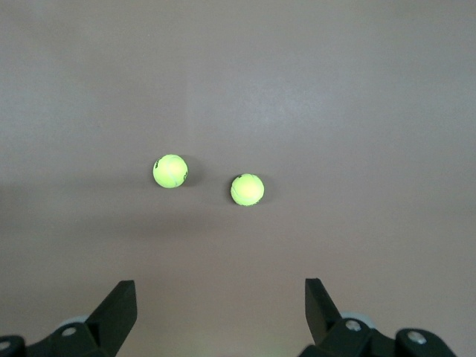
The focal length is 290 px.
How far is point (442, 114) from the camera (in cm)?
61.6
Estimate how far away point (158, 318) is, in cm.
66.0
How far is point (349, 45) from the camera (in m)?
0.59
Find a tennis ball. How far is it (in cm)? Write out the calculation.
Position in the image: (171, 170)
Edges: (154, 179), (185, 164)
Span in pixels = sqrt((185 - 154)**2 + (179 - 164)**2) = 34 px
True span ~ 6.6 cm
Depth = focal length * true span / span in pixels = 290 * 6.6 / 34 = 56.3 cm
